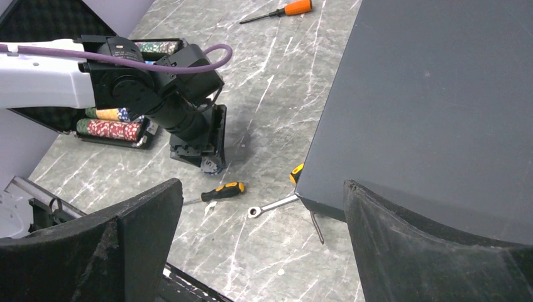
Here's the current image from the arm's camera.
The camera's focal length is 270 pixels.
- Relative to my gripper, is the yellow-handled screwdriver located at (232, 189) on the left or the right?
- left
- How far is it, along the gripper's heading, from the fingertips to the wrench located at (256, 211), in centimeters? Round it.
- about 15 cm
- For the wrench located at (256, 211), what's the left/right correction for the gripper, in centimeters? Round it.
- 2 cm left
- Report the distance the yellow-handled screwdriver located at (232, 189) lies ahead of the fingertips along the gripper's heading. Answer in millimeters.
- about 181 mm
